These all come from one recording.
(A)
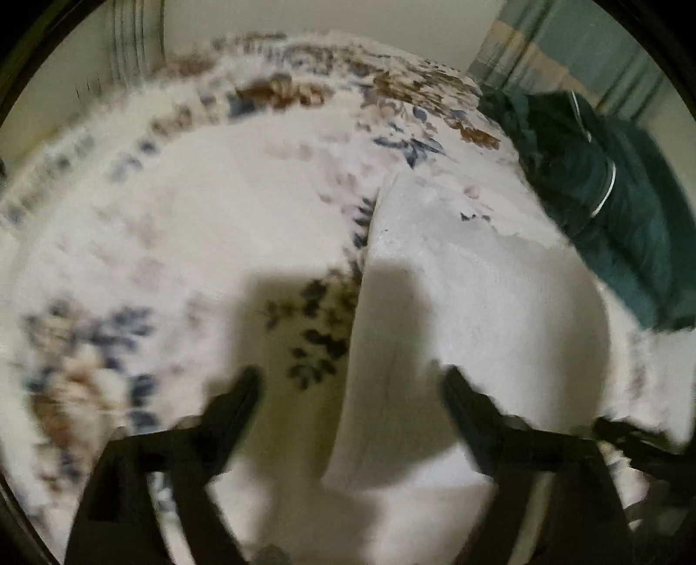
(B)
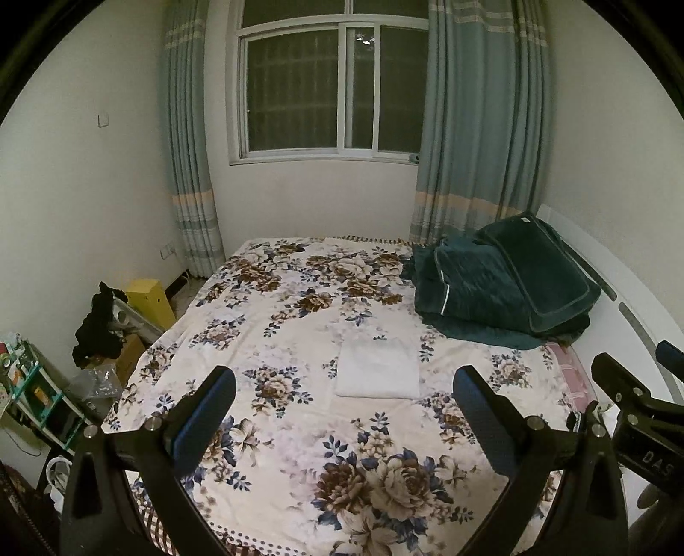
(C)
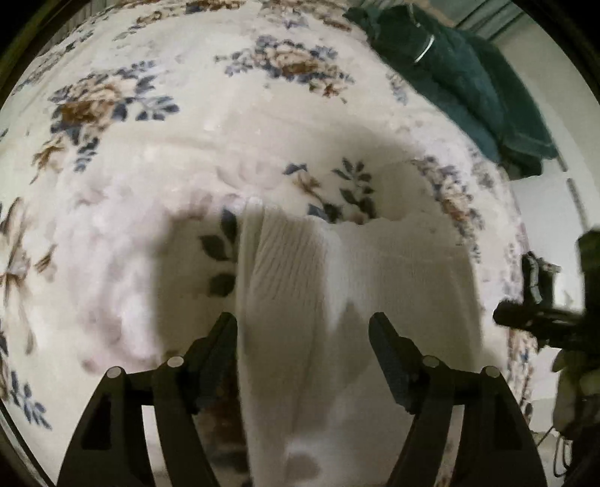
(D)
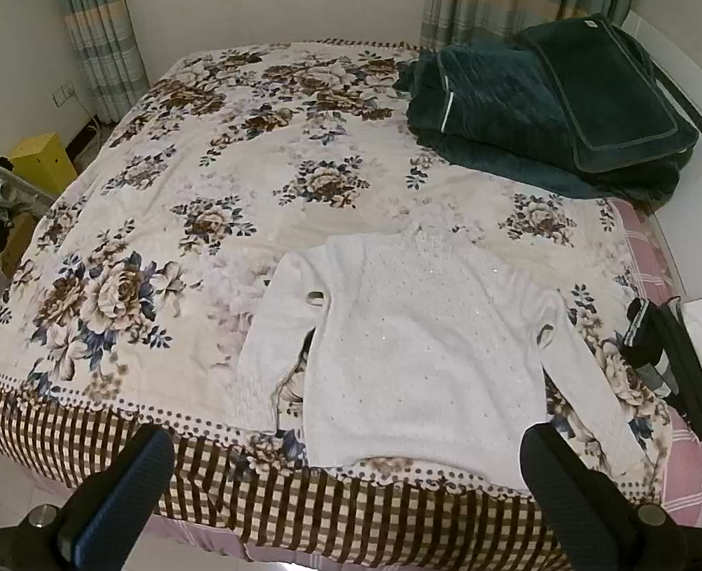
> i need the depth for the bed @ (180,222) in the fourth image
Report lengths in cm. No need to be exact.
98 cm.
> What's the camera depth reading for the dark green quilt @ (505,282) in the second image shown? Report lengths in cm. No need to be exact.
93 cm.
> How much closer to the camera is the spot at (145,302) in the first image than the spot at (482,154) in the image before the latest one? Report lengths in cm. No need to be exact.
37 cm.
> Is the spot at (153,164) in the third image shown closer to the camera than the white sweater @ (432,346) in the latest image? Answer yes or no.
Yes.
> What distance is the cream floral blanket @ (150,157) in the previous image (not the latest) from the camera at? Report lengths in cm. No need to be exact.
16 cm.
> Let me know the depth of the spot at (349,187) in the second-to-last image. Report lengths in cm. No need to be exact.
25 cm.
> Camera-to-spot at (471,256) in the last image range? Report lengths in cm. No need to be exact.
93 cm.
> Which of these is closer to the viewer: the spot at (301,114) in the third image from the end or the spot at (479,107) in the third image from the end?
The spot at (479,107) in the third image from the end.
